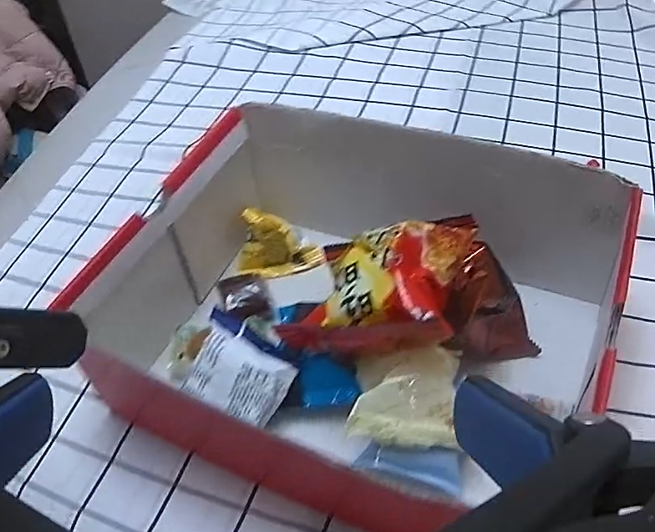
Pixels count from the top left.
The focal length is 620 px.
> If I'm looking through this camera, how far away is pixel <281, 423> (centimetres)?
~37.7 cm.
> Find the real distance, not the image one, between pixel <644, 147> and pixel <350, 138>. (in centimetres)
~30.8 cm.
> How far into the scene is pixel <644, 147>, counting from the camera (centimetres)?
~52.7 cm.
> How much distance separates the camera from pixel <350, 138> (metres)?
~0.415 m.
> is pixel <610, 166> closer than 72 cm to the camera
Yes.
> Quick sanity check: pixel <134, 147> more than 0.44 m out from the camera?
Yes.
